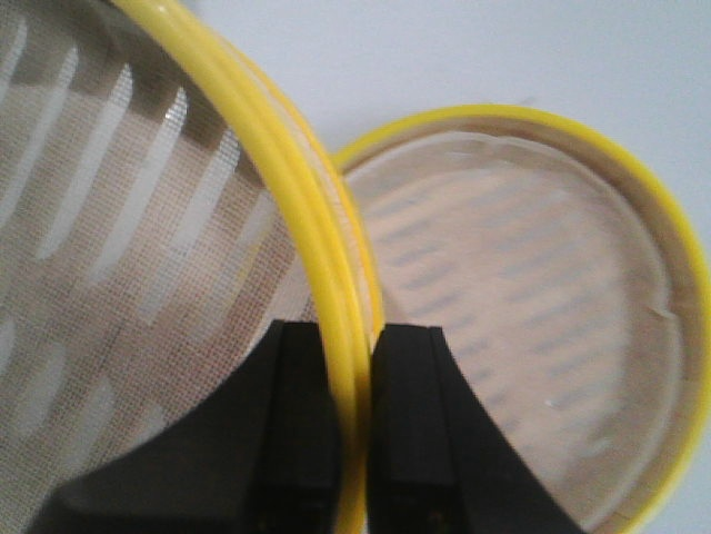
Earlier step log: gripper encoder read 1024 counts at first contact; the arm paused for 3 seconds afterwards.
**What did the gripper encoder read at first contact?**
1024 counts

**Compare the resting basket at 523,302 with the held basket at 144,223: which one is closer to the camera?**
held basket

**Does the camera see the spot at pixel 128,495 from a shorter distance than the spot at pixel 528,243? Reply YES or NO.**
YES.

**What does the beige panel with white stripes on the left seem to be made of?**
It seems to be made of a woven mesh fabric.

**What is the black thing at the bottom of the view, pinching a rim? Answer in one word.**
Gripper

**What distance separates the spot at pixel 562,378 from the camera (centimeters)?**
26.7

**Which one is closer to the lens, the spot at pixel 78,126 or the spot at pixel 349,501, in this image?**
spot at pixel 349,501

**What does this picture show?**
Black gripper fingers hold the yellow rim of a round mesh object, with a similar yellow-rimmed round object lying on a pale surface behind it.

